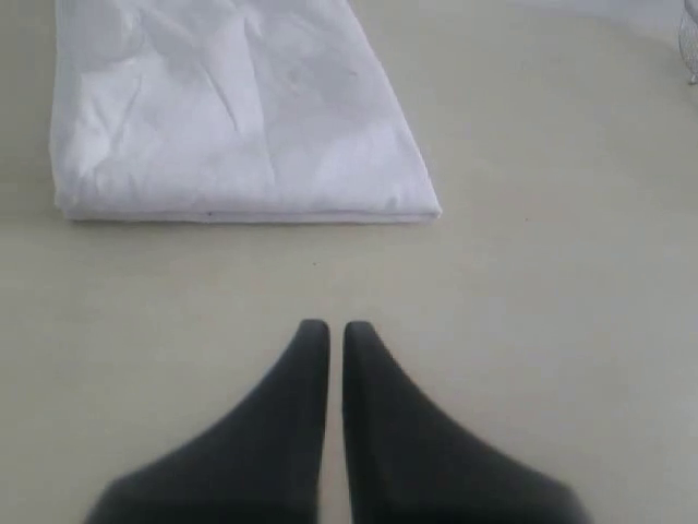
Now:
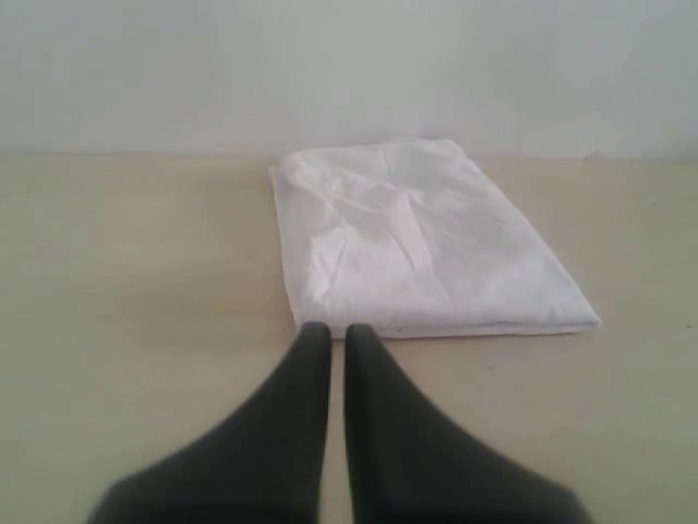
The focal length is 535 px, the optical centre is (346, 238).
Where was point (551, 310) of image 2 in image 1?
[392, 198]
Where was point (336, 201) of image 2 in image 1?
[141, 13]
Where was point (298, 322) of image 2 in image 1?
[58, 200]
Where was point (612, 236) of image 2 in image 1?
[472, 103]
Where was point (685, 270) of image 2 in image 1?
[535, 151]
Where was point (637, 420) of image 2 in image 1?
[457, 329]
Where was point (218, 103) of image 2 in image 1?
out of view
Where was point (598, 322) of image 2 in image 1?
[439, 213]
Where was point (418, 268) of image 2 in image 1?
[241, 131]
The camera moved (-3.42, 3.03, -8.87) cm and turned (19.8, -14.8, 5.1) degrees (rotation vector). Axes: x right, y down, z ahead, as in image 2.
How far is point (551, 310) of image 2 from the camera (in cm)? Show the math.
Same point in image 1: (392, 198)
Lens distortion: small
Without the rotation = (392, 198) rotated by (-19.8, 14.8, -5.1) degrees = (548, 380)
Shift in y = 380 - 310 = 70 px
Pixels from centre = 380 - 238 = 142 px
Depth = (focal length · move down - pixels from centre · move ahead) / shift = (535 · 3.03 - 142 · (-8.87)) / 70 = (1621.05 - (-1259.54)) / 70 = 2880.59 / 70 = 41.2 cm
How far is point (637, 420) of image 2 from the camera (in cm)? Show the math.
Same point in image 1: (457, 329)
Lens distortion: small
Without the rotation = (457, 329) rotated by (-19.8, 14.8, -5.1) degrees = (661, 542)
Shift in y = 542 - 420 = 122 px
Pixels from centre = 542 - 238 = 304 px
Depth = (focal length · move down - pixels from centre · move ahead) / shift = (535 · 3.03 - 304 · (-8.87)) / 122 = (1621.05 - (-2696.48)) / 122 = 4317.53 / 122 = 35.4 cm
